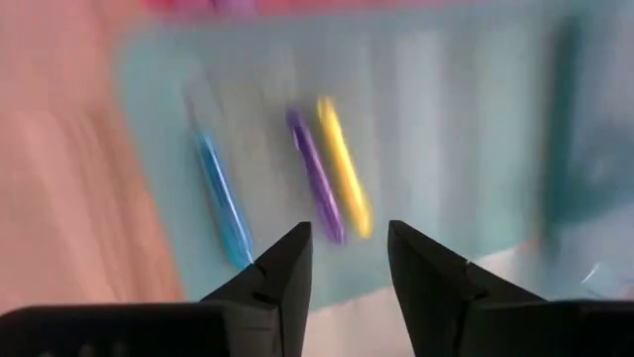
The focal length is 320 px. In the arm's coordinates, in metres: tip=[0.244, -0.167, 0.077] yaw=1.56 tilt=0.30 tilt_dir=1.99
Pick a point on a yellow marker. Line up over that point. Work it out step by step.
Yellow marker: pixel (355, 198)
Spot straight below the gripper: (300, 176)
Offset right in the picture: about 0.032 m
Offset up in the picture: about -0.015 m
Picture right, in the arm's axes = (cos(yaw), sin(yaw)) = (cos(1.56), sin(1.56)) = (0.011, 1.000)
Picture up, in the arm's axes = (-sin(yaw), cos(yaw)) = (-1.000, 0.011)
Move = offset right * picture right + offset up * picture up = 0.032 * (0.011, 1.000) + (-0.015) * (-1.000, 0.011) = (0.015, 0.032) m
Goal = tip + move = (0.244, -0.167) + (0.015, 0.032) = (0.259, -0.135) m
Length of the move = sqrt(0.015^2 + 0.032^2) = 0.035 m
Lined up before the move (within 0.02 m)? 0.035 >= 0.02, so no
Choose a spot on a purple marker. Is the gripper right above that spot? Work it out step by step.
Purple marker: pixel (304, 143)
Spot straight below the gripper: (300, 176)
Offset right in the picture: about 0.002 m
Offset up in the picture: about 0.020 m
Picture right, in the arm's axes = (cos(yaw), sin(yaw)) = (cos(1.56), sin(1.56)) = (0.011, 1.000)
Picture up, in the arm's axes = (-sin(yaw), cos(yaw)) = (-1.000, 0.011)
Move = offset right * picture right + offset up * picture up = 0.002 * (0.011, 1.000) + 0.020 * (-1.000, 0.011) = (-0.020, 0.002) m
Goal = tip + move = (0.244, -0.167) + (-0.020, 0.002) = (0.224, -0.165) m
Length of the move = sqrt((-0.020)^2 + 0.002^2) = 0.02010 m
Lined up (within 0.02 m)? 0.02010 >= 0.02, so no
